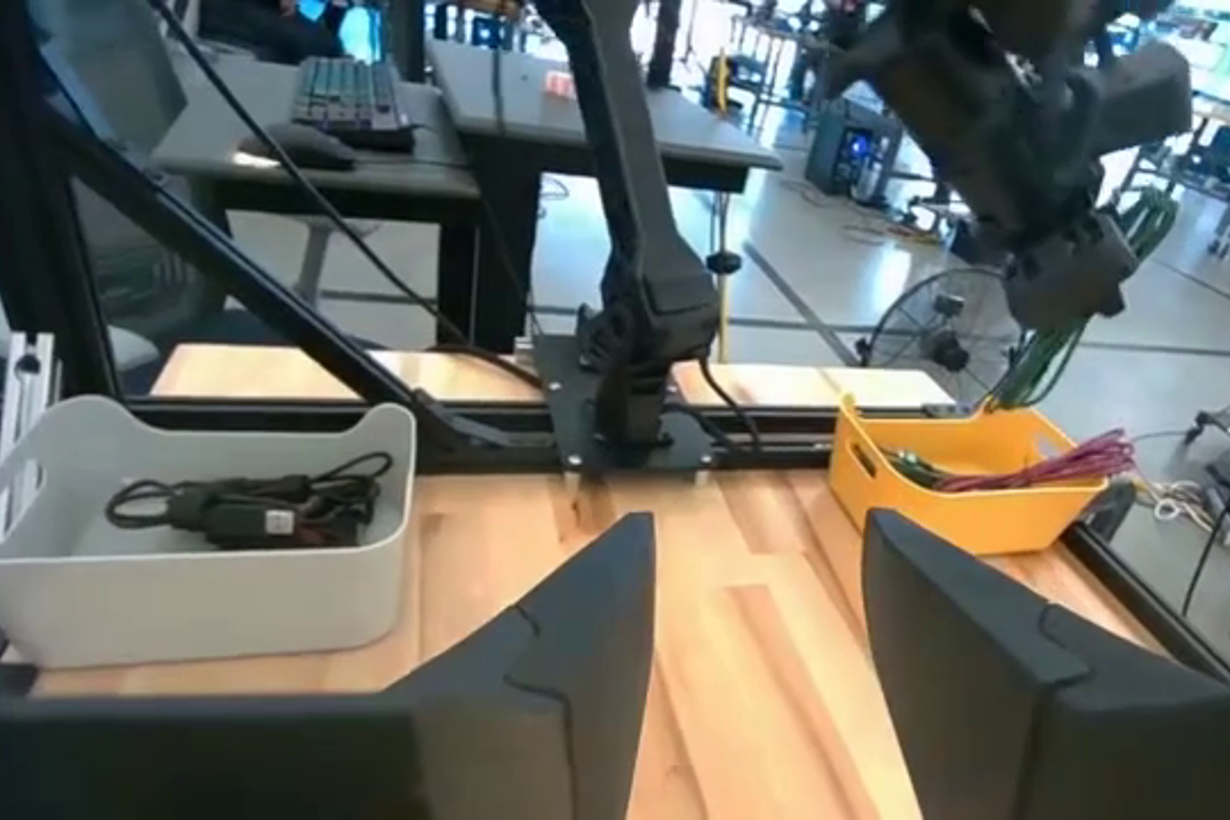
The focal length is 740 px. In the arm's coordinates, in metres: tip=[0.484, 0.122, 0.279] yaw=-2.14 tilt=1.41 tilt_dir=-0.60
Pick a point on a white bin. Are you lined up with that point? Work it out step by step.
White bin: at (101, 595)
Going straight down, the gripper lands: below the picture
Offset right in the picture ≈ -0.250 m
Offset up in the picture ≈ 0.165 m
Picture right, in the arm's axes = (cos(yaw), sin(yaw)) = (cos(-2.14), sin(-2.14)) = (-0.539, -0.842)
Picture up, in the arm's axes = (-sin(yaw), cos(yaw)) = (0.842, -0.539)
Move = offset right × picture right + offset up × picture up = -0.250 × (-0.539, -0.842) + 0.165 × (0.842, -0.539) = (0.274, 0.122) m
New position = tip + move = (0.484, 0.122) + (0.274, 0.122) = (0.758, 0.244) m
Distance to move = √(0.274² + 0.122²) = 0.300 m
Lined up (within 0.02 m)? 0.300 ≥ 0.02, so no
